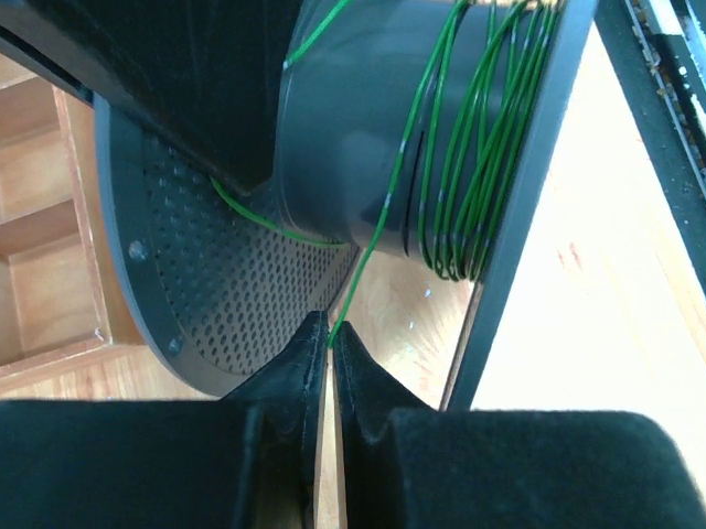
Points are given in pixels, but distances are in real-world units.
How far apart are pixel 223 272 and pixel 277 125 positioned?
4.0cm

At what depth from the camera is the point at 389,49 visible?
11.0 centimetres

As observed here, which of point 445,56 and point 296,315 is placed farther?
point 296,315

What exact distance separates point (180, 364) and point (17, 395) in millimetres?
253

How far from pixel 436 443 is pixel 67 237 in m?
0.335

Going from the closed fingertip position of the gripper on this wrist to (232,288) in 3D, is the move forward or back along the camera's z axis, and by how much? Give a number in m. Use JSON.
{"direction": "back", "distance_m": 0.019}

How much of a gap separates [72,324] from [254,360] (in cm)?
20.2

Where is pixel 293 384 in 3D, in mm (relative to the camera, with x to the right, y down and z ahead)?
(-11, 23, 90)

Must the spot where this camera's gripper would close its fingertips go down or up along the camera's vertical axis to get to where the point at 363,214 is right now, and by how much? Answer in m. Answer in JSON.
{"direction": "up", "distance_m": 0.033}

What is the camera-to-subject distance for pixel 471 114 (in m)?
0.106

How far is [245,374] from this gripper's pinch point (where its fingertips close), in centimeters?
3.2

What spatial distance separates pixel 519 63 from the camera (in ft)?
0.333

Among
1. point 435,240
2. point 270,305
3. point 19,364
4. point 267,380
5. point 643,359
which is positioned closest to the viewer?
point 267,380

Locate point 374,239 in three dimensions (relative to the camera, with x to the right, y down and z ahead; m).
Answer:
(0.006, -0.007, 0.133)

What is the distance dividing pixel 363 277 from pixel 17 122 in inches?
10.02

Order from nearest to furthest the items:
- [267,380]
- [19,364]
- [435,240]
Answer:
[267,380], [435,240], [19,364]

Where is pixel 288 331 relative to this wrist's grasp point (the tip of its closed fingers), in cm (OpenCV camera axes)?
(-1.6, 0.4, 2.3)

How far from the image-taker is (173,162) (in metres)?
0.094

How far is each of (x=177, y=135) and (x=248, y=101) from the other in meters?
0.021

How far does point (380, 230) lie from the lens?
12.9 cm

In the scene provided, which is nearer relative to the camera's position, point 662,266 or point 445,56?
point 445,56

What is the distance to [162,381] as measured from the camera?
0.942ft

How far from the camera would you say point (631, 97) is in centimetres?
30.0

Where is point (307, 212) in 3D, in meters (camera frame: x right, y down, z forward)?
(-0.013, -0.015, 0.133)

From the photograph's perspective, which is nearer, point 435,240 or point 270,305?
point 435,240

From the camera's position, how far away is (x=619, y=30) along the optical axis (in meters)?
0.316

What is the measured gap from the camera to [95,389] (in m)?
0.290
